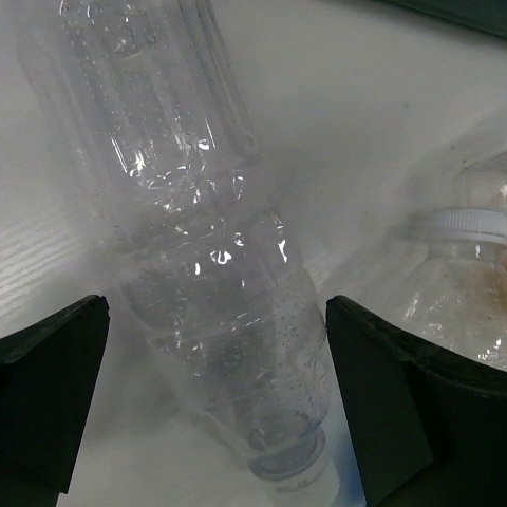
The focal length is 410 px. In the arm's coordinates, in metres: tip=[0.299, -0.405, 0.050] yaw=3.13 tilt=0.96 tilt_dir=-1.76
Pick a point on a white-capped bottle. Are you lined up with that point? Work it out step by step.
White-capped bottle: at (463, 227)
Going straight down, the gripper lands at: (206, 301)
Offset right in the image: about 0.099 m
Offset up in the image: about 0.029 m
Image right, in the arm's axes = (cos(yaw), sin(yaw)) = (cos(3.13), sin(3.13)) = (-1.000, 0.012)
Image up, in the arm's axes = (-sin(yaw), cos(yaw)) = (-0.012, -1.000)
Move = offset right * image right + offset up * image up = 0.099 * (-1.000, 0.012) + 0.029 * (-0.012, -1.000) = (-0.099, -0.028) m
New position = tip + move = (0.299, -0.405) + (-0.099, -0.028) = (0.200, -0.433) m
Length of the move = sqrt((-0.099)^2 + (-0.028)^2) = 0.103 m
Lined up (within 0.02 m)? 0.103 >= 0.02, so no
